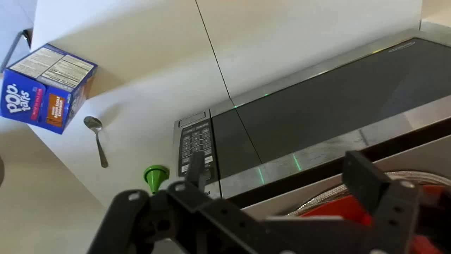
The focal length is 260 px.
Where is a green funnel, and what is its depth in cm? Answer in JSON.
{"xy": [155, 172], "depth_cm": 68.8}
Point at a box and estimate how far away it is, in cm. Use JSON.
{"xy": [47, 79], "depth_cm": 41.1}
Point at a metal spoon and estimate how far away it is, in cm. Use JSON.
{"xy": [93, 122], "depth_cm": 59.9}
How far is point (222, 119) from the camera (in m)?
0.55
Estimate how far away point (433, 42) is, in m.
0.49
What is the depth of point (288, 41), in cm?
55.3
